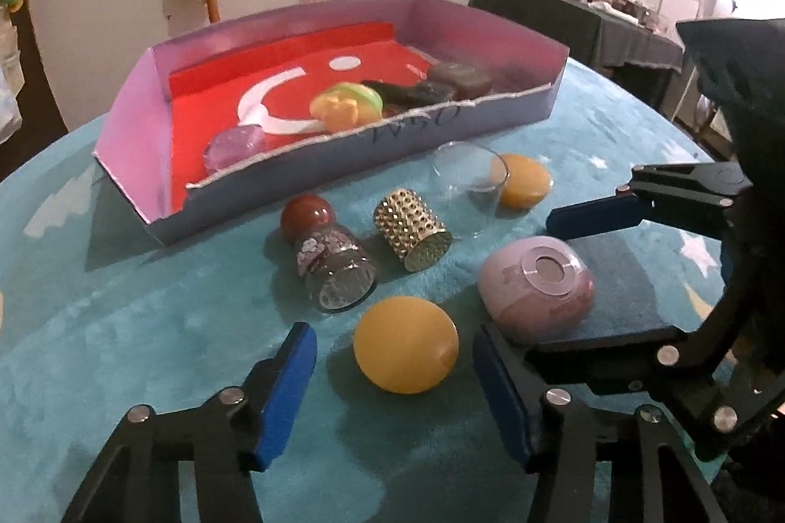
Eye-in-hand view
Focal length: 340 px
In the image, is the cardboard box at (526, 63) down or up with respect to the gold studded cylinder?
up

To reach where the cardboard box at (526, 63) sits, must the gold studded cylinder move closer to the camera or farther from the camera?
farther

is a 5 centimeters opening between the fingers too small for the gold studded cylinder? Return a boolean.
false

